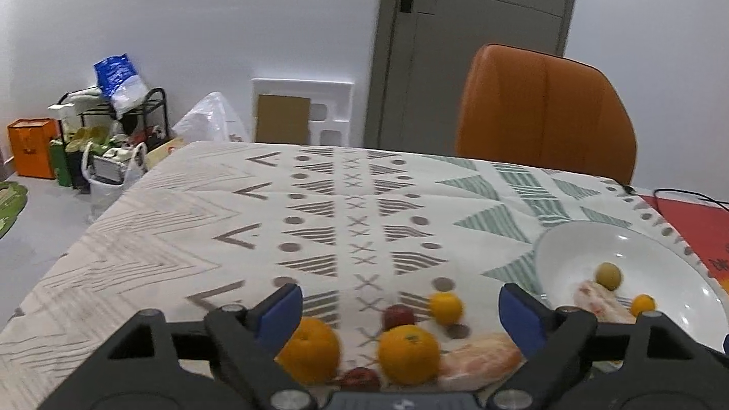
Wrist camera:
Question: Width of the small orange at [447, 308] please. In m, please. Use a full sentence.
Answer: The width across the small orange at [447, 308] works out to 0.026 meters.

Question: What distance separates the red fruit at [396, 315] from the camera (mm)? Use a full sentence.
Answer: The red fruit at [396, 315] is at a depth of 250 millimeters.

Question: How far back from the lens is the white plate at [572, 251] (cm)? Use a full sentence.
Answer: The white plate at [572, 251] lies at roughly 33.1 centimeters from the camera.

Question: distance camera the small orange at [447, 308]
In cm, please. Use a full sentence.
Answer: The distance between the lens and the small orange at [447, 308] is 26.5 centimeters.

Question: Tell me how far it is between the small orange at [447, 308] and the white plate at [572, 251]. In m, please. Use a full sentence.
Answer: The Euclidean distance from the small orange at [447, 308] to the white plate at [572, 251] measures 0.147 meters.

